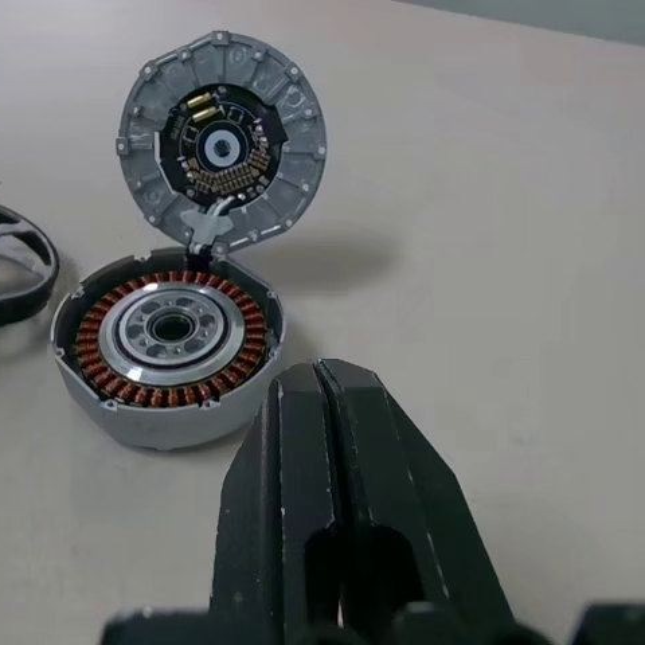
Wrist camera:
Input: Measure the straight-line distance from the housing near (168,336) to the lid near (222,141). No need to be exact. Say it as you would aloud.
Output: nine centimetres
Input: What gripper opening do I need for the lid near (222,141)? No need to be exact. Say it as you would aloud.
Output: nine centimetres
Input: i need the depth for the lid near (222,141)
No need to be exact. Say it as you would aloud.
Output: twenty-three centimetres
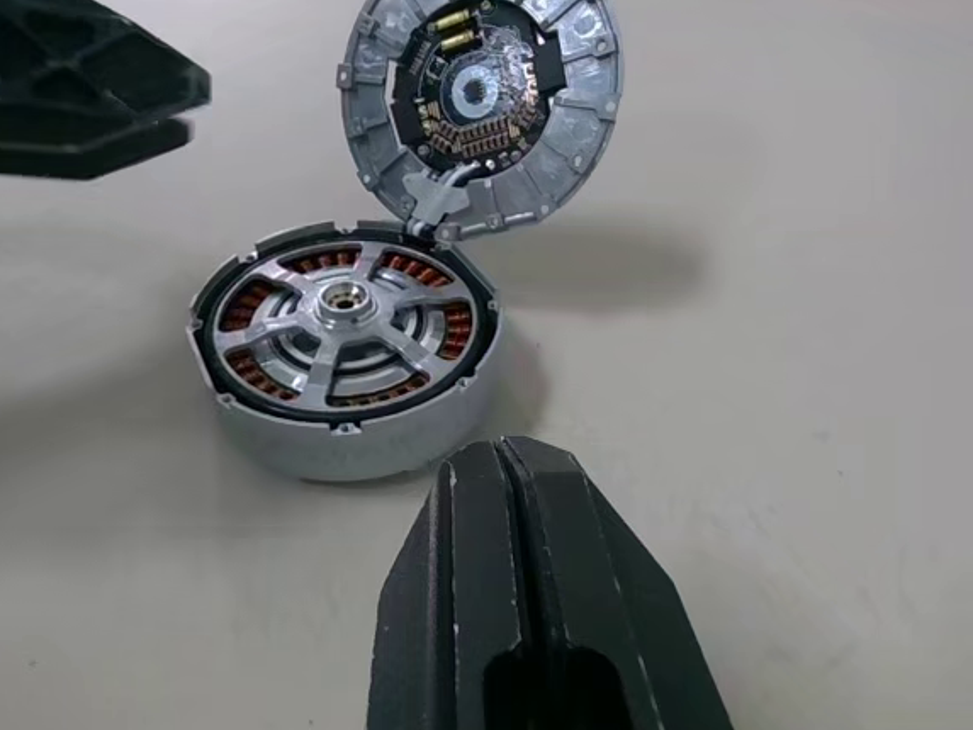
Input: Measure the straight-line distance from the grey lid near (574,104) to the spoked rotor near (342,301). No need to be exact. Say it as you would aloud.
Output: nine centimetres
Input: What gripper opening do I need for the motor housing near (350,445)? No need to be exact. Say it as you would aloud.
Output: nine centimetres
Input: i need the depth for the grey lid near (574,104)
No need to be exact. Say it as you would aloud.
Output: twenty centimetres
